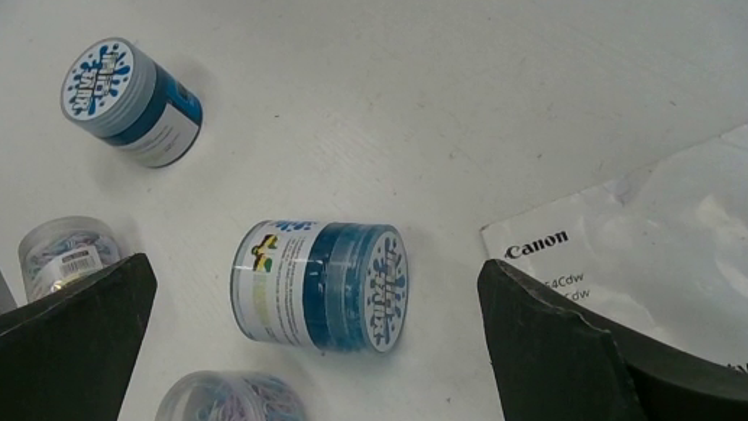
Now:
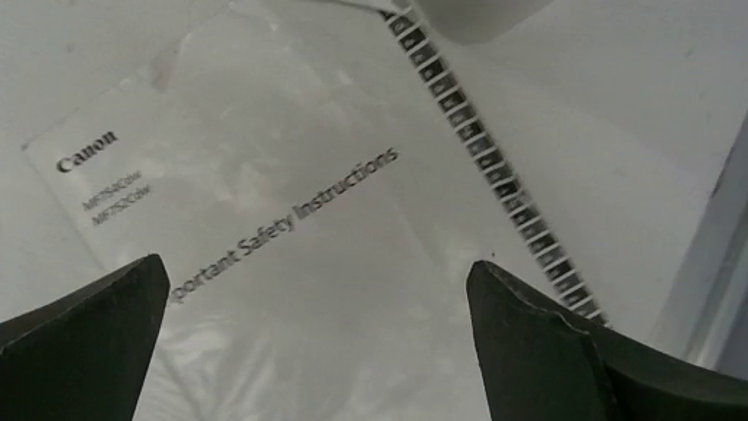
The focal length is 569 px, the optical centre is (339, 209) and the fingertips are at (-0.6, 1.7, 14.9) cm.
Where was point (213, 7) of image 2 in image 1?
[698, 137]
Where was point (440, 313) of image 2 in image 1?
out of view
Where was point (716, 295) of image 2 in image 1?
out of view
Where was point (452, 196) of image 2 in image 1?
out of view
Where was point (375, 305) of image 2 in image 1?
out of view
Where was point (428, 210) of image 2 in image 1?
out of view
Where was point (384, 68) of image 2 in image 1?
out of view
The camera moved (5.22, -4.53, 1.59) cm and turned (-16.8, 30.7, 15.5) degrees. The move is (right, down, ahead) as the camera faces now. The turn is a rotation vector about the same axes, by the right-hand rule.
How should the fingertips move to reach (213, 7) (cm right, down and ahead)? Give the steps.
In image 1: (698, 137)
Lens distortion: small
With the camera's turn undone = (698, 137) rotated by (16.8, -30.7, -15.5) degrees = (320, -71)
Shift in x = 320 - 213 = 107 px
Pixels from centre = 320 - 339 = -19 px
Depth = (focal length × move right - pixels from centre × move ahead) / shift = (569 × 5.22 - (-19) × 1.59) / 107 = (2970.18 - (-30.21)) / 107 = 3000.39 / 107 = 28.0 cm
Right of the camera = (x - centre x) × depth / focal length = (213 - 339) × 28.0 / 569 = -6.2 cm
Down from the camera = (y - centre y) × depth / focal length = (7 - 209) × 28.0 / 569 = -9.9 cm
Offset = (right, down, depth) - fingertips = (-6.2, -9.9, 28.0) - (-0.6, 1.7, 14.9) = (-5.6, -11.6, 13.1) cm
Between the fingers? no
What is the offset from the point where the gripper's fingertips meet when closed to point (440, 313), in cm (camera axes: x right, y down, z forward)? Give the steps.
In image 1: out of view, so can't triangulate
Depth ≈ 27.5 cm
Right of the camera = (x - centre x) × depth / focal length = (440 - 339) × 27.5 / 569 = 4.9 cm
Down from the camera = (y - centre y) × depth / focal length = (313 - 209) × 27.5 / 569 = 5.0 cm
Offset = (right, down, depth) - fingertips = (4.9, 5.0, 27.5) - (-0.6, 1.7, 14.9) = (5.5, 3.3, 12.6) cm
Between the fingers? no
